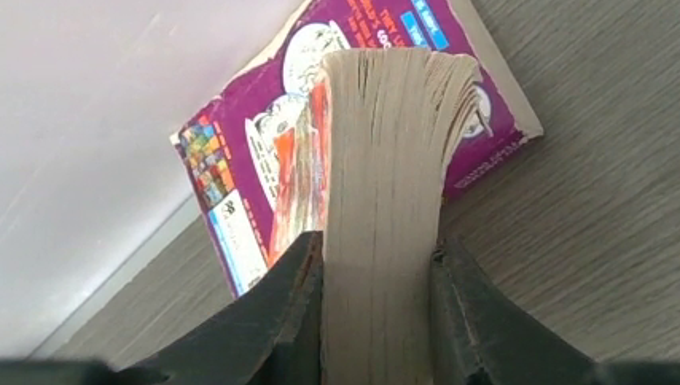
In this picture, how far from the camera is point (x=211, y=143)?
40.7cm
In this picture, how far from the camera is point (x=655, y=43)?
26.1cm
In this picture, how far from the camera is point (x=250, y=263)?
38.3cm
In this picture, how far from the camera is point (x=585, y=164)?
27.9cm
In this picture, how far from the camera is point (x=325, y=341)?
12.8cm
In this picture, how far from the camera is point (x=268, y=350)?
8.6cm
